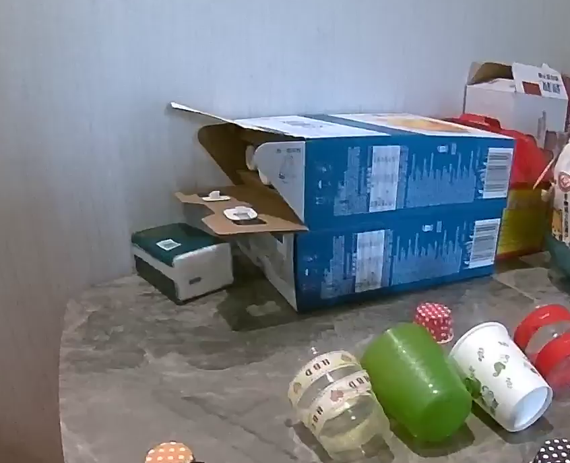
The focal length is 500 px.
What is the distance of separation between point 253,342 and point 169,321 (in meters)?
0.121

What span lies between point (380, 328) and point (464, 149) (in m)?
0.250

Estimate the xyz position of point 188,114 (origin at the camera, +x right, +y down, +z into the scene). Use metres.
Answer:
(-0.143, -0.173, 0.715)

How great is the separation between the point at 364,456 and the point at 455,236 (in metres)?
0.363

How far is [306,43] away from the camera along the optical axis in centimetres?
75.8

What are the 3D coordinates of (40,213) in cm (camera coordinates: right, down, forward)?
(-35.0, -4.4, 66.1)

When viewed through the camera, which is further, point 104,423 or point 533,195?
point 533,195

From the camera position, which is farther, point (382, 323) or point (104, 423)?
point (382, 323)

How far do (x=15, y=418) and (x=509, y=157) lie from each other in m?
0.849

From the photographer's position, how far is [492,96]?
845mm

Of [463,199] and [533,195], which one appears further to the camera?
[533,195]

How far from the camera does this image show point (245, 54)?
0.724 m

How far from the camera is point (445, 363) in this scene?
1.238ft

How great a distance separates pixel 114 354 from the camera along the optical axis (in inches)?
20.54

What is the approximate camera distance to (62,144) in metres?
0.652

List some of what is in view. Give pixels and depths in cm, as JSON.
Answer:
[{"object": "white patterned paper cup", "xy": [502, 373], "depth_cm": 36.6}, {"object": "green cup", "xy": [418, 380], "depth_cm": 36.1}]

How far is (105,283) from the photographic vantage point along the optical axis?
0.706m

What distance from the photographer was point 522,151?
686 mm
